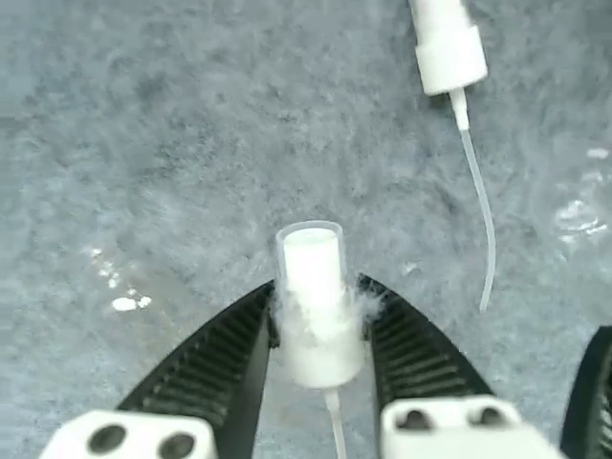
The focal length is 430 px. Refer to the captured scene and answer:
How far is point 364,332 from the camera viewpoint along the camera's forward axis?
0.385ft

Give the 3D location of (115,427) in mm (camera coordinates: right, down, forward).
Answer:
(-33, 35, 75)

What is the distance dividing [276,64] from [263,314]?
99 millimetres

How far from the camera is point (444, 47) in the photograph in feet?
0.482

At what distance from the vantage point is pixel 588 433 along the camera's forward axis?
110 mm

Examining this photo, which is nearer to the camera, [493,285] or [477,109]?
[477,109]

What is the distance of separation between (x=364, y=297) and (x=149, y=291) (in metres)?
0.128

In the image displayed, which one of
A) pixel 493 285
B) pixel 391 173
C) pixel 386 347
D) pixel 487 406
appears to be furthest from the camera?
pixel 493 285

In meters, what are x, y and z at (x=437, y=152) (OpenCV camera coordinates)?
(0.055, -0.031, 0.180)

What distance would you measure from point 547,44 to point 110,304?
220 mm

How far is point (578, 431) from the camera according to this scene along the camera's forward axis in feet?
0.364

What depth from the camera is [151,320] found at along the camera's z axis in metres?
0.215

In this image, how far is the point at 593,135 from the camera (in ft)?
0.578

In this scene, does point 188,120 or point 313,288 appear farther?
point 188,120

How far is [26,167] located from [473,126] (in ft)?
0.616

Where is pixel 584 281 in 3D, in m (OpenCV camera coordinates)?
(0.131, 0.025, 0.204)

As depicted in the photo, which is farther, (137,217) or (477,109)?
(137,217)

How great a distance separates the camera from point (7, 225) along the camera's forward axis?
0.195m

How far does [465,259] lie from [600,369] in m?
0.092

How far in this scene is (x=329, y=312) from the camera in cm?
11.3

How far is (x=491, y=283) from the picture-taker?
0.672 ft

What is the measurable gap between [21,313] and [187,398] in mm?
173

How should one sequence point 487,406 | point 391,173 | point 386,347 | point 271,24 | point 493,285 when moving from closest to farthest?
point 487,406 → point 386,347 → point 271,24 → point 391,173 → point 493,285
